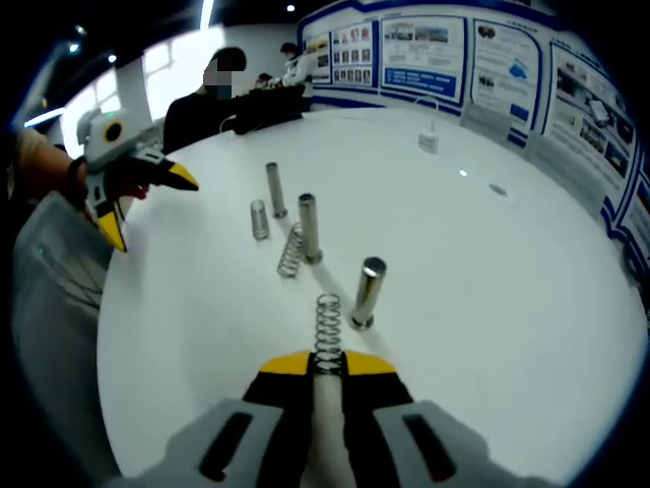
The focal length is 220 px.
From this vantage point, how far off is the white table at pixel (498, 306)? 135 mm
Between point (362, 209) and the white table at pixel (498, 306), how far is it? 168 mm
Farther one, point (431, 378) or point (334, 172)? point (334, 172)
Estimate the real-world distance between point (377, 86) and point (444, 294). 3094 mm
Work out how far point (444, 294) is from the camera's viewpoint. 149 mm
How far away from the viewer does point (377, 86) sit? 2198 mm
Need depth of point (430, 330) from the camera. 129 mm
